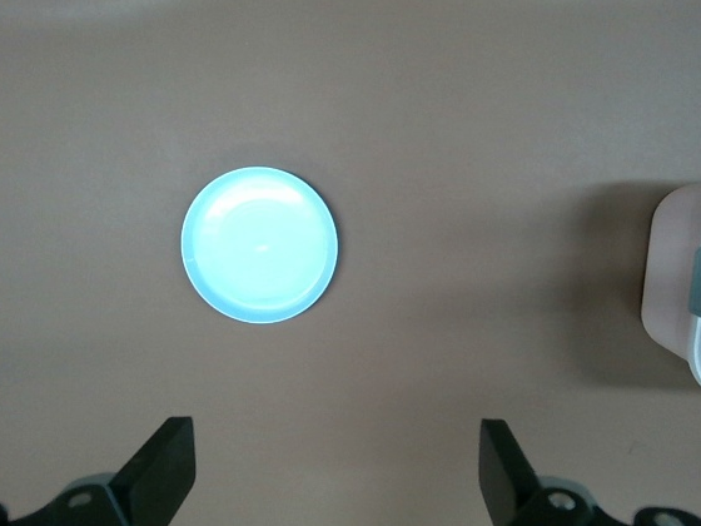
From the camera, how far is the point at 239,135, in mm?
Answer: about 581 millimeters
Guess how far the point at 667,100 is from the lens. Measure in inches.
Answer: about 21.9 inches
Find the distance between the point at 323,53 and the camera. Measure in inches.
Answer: about 22.3 inches
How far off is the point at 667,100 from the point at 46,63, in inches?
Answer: about 28.9 inches
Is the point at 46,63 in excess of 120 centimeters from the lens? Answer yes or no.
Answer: no
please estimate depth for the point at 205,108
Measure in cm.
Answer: about 57.8 centimeters
